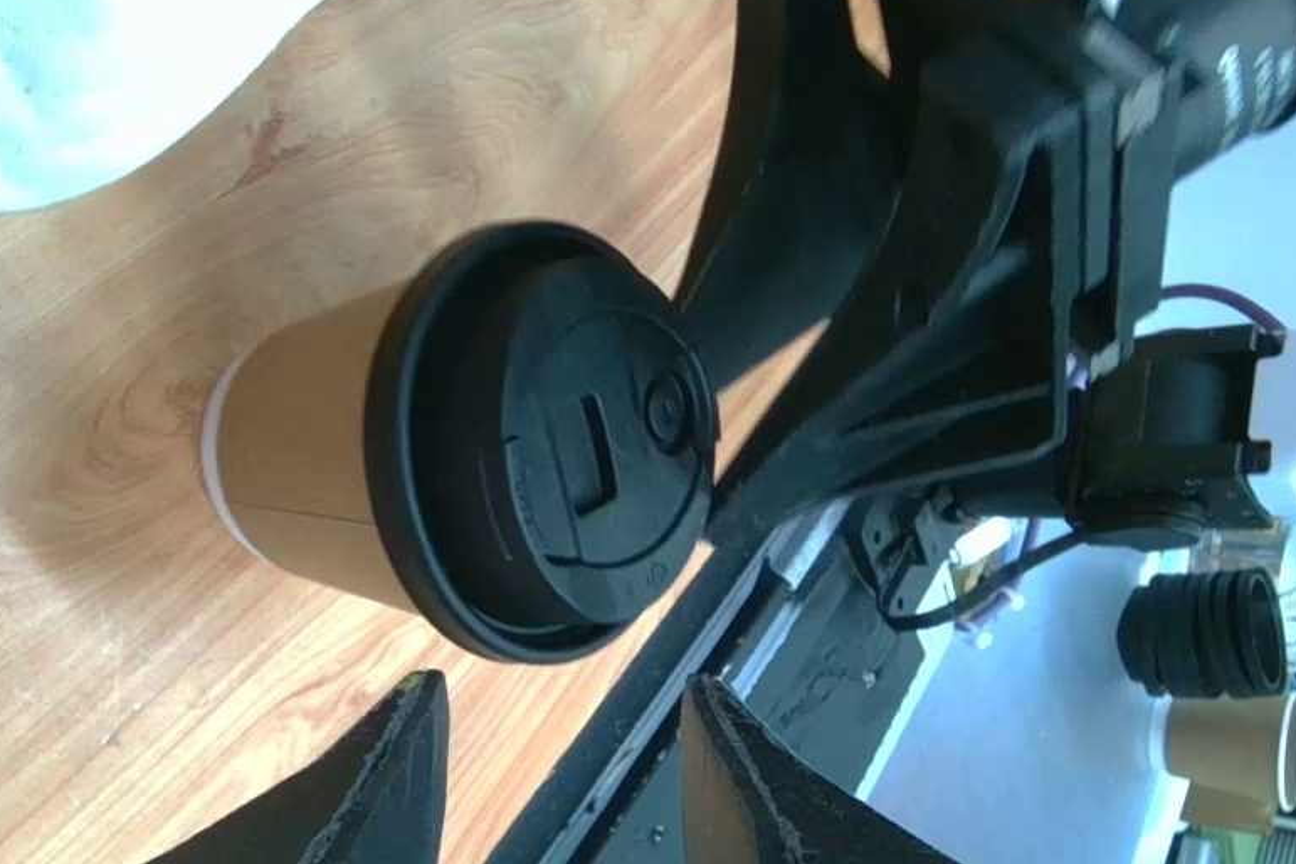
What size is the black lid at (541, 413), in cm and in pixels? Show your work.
True size ≈ 8.5 cm
Endpoints: (541, 224), (541, 661)
Size in the image = 661 − 224 = 437 px
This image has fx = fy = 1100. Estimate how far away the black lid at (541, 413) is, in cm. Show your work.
Distance from the camera = focal length × true size / size in the image = 1100 × 8.5 / 437 = 21.4 cm
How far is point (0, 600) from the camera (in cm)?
23.0
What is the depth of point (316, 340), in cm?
23.1
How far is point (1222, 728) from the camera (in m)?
0.806
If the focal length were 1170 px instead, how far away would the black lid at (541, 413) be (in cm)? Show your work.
Distance from the camera = focal length × true size / size in the image = 1170 × 8.5 / 437 = 22.8 cm
